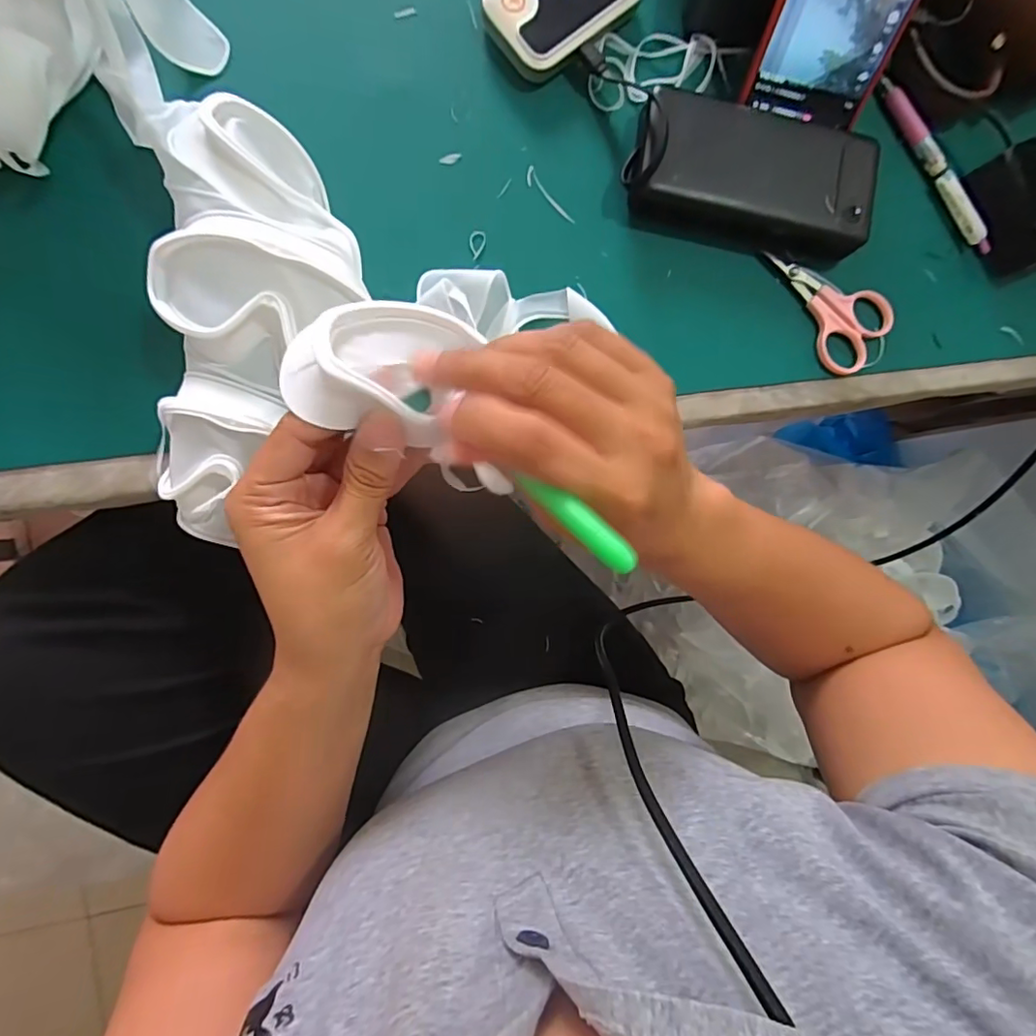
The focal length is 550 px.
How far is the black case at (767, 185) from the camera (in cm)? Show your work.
Edges: (635, 149), (873, 207)
True size across the line of sight ≈ 15.3 cm
Size in the image = sqrt((873 - 635)^2 + (207 - 149)^2) = 245 px
Distance = focal length * true size / size in the image = 550 * 15.3 / 245 = 34.3 cm
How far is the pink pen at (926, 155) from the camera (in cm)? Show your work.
Edges: (882, 76), (987, 253)
True size across the line of sight ≈ 13.9 cm
Size in the image = sqrt((987 - 882)^2 + (253 - 76)^2) = 206 px
Distance = focal length * true size / size in the image = 550 * 13.9 / 206 = 37.1 cm
